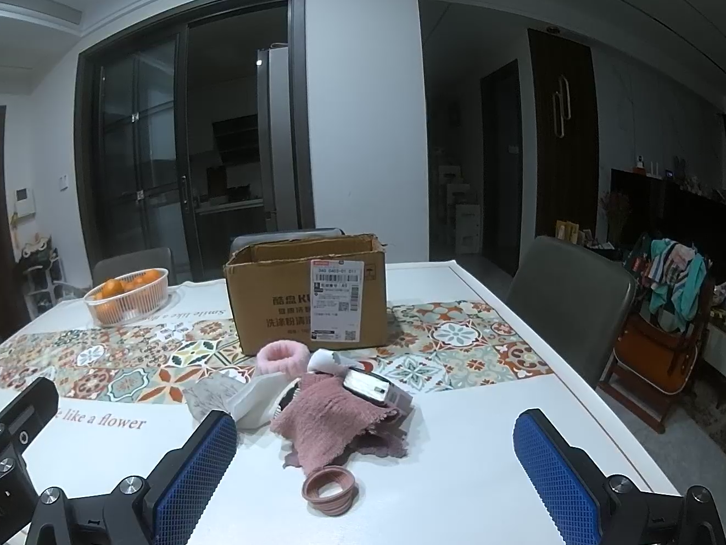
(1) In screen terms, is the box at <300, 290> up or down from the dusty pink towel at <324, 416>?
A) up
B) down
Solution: A
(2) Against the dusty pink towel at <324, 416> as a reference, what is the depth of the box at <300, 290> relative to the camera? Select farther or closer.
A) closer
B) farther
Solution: B
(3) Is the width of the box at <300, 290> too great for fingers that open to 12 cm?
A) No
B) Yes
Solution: B
